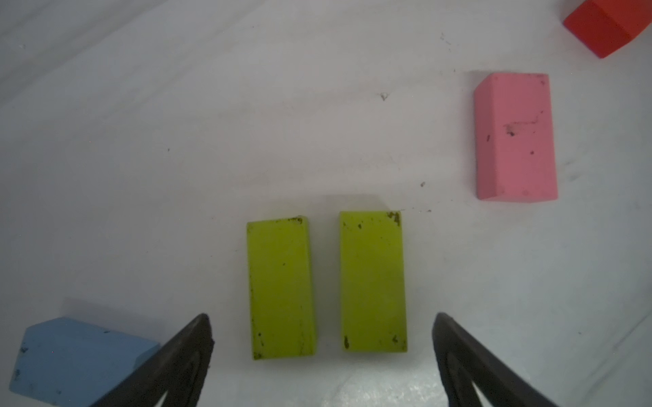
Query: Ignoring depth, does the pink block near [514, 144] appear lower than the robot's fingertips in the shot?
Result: No.
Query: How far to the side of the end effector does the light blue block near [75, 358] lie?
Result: 118 millimetres to the left.
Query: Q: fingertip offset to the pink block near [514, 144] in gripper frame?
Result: 95 millimetres to the right, 59 millimetres up, 47 millimetres forward.
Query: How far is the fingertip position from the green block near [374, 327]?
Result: Approx. 28 millimetres.
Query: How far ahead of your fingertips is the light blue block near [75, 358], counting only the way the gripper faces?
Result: Approx. 6 millimetres.
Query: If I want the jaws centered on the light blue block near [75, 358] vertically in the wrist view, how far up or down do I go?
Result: 27 millimetres down.
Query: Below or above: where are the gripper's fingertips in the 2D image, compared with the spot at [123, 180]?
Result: Below.
